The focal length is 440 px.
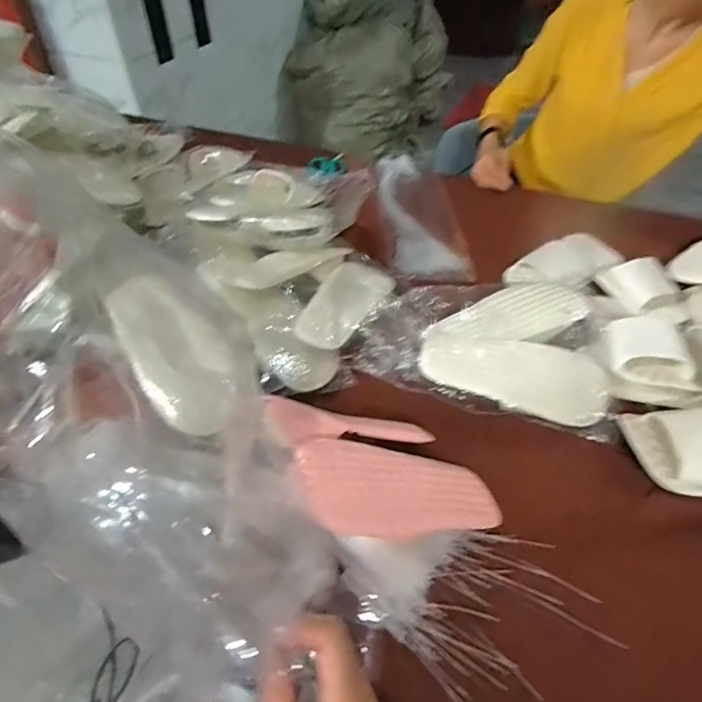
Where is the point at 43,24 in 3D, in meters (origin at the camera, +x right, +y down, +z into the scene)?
(-0.979, -1.037, 1.341)

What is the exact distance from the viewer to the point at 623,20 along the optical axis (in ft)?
2.90

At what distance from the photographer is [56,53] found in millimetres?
1425

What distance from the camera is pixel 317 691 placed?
0.26m

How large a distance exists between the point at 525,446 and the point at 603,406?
10.7 cm

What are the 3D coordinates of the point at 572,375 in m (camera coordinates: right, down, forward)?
(0.284, 0.032, 0.585)

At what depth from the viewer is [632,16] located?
0.88 m

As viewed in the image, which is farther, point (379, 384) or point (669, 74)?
point (669, 74)

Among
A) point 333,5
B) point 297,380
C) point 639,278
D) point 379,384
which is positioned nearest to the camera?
point 297,380

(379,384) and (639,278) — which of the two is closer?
(379,384)

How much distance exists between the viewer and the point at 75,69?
152.3 cm

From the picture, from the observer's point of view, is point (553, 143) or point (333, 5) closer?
point (553, 143)

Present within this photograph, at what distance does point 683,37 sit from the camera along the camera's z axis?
0.86 meters

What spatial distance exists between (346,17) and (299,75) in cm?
40.8

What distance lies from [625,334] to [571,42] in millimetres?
720

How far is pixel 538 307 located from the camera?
0.63m

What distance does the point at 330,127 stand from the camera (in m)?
2.48

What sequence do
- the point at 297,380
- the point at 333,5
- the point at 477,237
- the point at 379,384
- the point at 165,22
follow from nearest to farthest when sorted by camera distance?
1. the point at 297,380
2. the point at 379,384
3. the point at 477,237
4. the point at 165,22
5. the point at 333,5

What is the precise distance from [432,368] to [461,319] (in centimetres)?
9.3

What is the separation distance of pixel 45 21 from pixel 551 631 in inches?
78.91

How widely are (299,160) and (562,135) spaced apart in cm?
62.5

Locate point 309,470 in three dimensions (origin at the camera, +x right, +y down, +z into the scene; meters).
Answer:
(-0.039, 0.111, 0.409)

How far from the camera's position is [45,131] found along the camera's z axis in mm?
672
